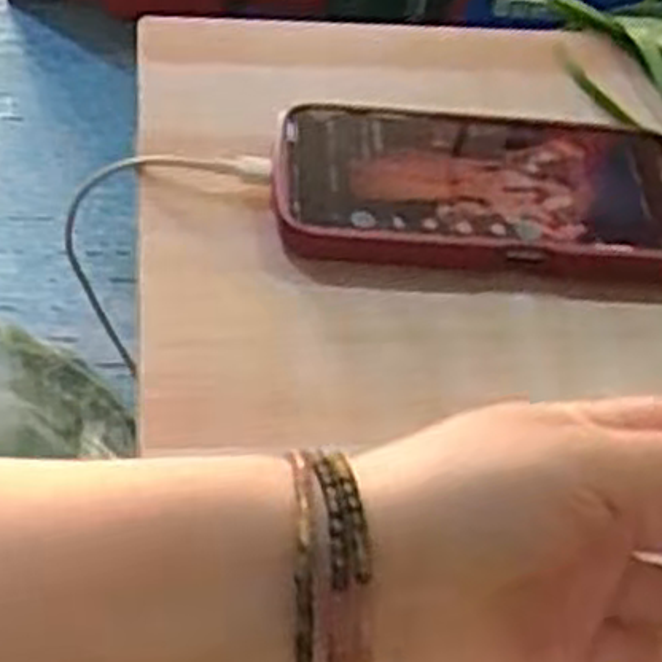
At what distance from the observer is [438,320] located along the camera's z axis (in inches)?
16.47

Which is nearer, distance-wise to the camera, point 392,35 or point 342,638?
point 342,638

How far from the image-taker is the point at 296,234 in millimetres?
417

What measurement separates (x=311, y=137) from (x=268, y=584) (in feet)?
0.753

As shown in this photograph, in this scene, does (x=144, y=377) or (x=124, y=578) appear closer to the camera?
(x=124, y=578)

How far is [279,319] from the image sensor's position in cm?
40.3

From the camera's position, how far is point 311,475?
0.888ft

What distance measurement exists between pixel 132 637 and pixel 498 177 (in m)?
0.253

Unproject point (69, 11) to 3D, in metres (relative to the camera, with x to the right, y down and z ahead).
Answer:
(-0.291, -0.353, 1.295)

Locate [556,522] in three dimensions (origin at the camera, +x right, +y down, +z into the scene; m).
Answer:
(0.054, 0.046, 0.277)

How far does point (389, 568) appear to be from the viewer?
26.1 cm

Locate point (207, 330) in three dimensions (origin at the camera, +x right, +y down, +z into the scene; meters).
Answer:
(-0.043, 0.000, 0.397)

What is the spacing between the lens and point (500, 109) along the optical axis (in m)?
0.478

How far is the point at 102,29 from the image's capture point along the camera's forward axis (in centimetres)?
128.8

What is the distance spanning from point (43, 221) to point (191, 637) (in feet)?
2.853

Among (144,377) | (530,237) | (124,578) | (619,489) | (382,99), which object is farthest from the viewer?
(382,99)

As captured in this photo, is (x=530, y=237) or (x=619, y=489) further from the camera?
(x=530, y=237)

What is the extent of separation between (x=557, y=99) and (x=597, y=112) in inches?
0.68

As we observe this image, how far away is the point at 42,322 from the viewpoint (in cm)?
100.5

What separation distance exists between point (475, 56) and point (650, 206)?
4.38 inches

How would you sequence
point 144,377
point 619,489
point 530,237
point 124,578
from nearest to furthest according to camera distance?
1. point 124,578
2. point 619,489
3. point 144,377
4. point 530,237

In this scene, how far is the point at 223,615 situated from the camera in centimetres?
25.7

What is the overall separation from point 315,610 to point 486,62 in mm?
316
